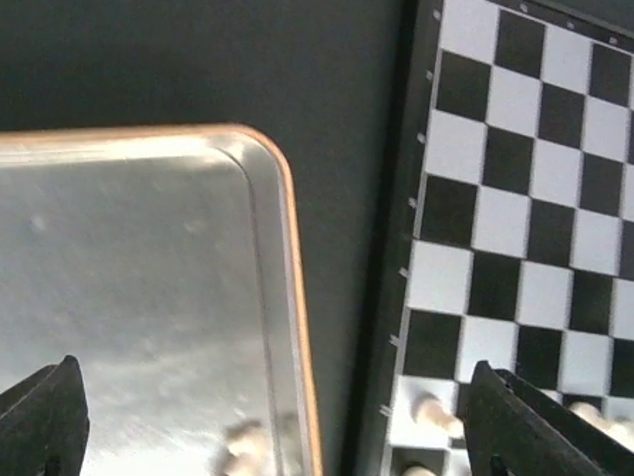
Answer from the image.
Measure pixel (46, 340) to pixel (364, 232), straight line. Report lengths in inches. about 5.9 in
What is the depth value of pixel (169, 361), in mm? about 235 mm
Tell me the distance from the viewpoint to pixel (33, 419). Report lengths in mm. about 75 mm
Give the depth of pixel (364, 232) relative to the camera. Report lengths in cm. about 27.3 cm
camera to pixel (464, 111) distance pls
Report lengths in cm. about 27.8 cm
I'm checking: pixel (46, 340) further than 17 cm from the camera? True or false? true
